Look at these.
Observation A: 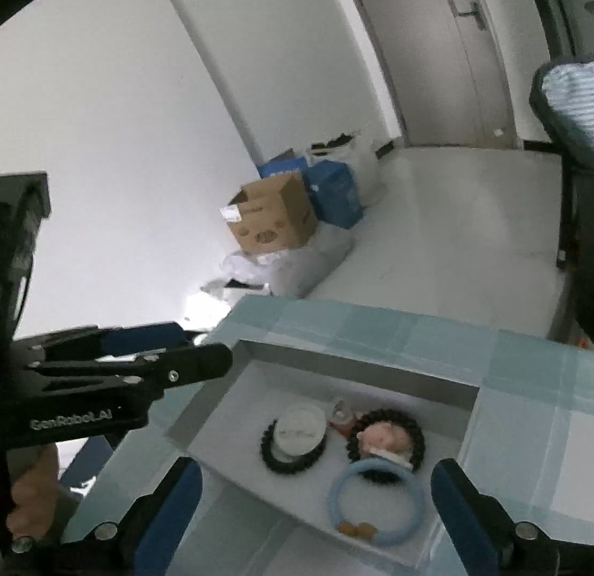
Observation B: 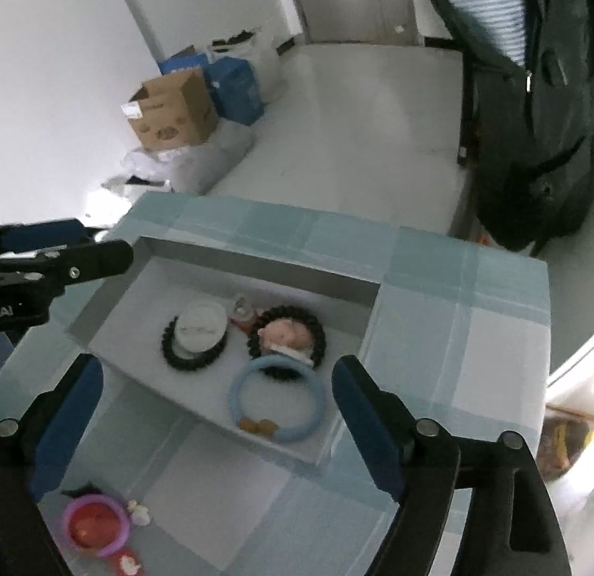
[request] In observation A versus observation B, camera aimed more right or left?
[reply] left
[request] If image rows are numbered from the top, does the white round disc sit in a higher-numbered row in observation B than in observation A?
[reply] no
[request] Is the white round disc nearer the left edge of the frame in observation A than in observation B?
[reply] no
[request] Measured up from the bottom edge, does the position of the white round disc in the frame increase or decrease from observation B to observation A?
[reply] decrease
